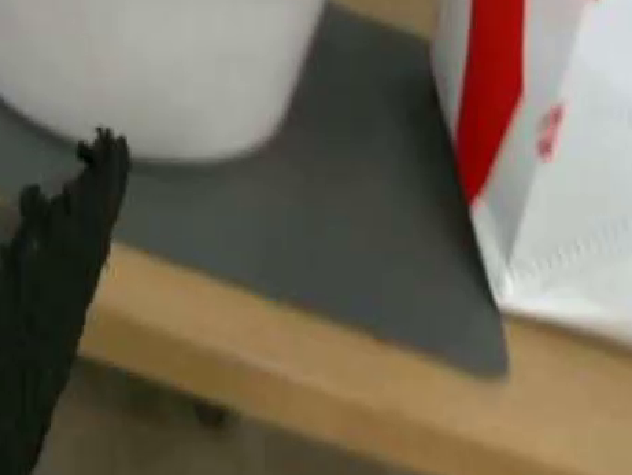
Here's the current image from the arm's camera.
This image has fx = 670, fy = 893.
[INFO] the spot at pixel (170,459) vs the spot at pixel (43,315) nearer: spot at pixel (43,315)
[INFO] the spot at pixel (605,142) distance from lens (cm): 30.7
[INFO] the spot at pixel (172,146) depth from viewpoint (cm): 35.1
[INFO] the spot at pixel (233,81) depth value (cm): 34.5
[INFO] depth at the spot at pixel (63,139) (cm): 35.4
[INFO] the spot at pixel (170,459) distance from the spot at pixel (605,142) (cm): 109.5
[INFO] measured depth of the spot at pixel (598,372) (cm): 33.0
